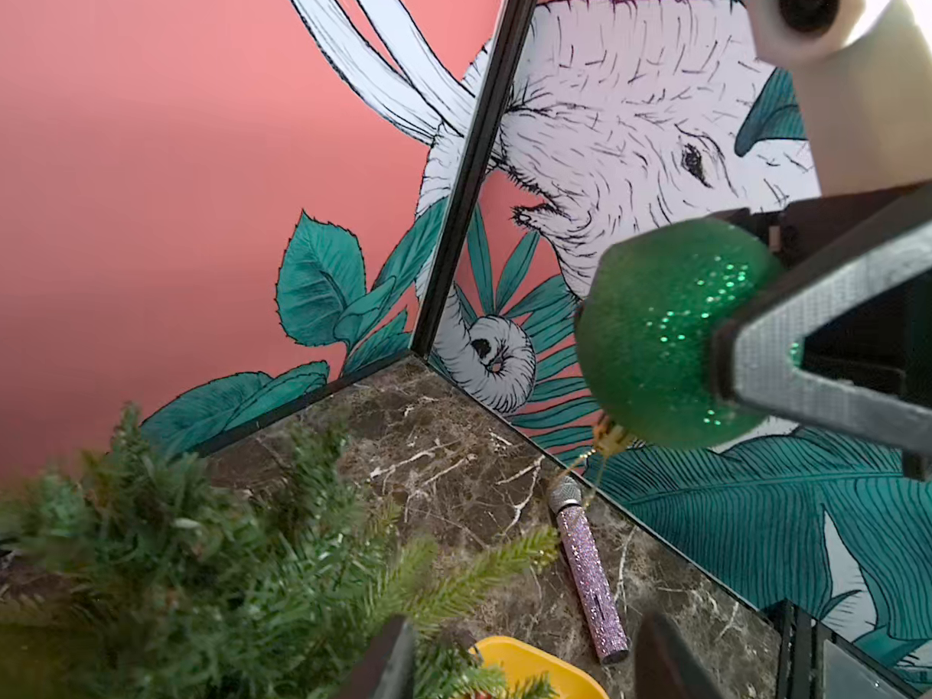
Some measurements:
In image terms, is the glittery green ball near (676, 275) left of the end effector?
no
Tell me whether the jaws would still fall short of the glittery green ball once pushed 9.8 cm along their axis.
no
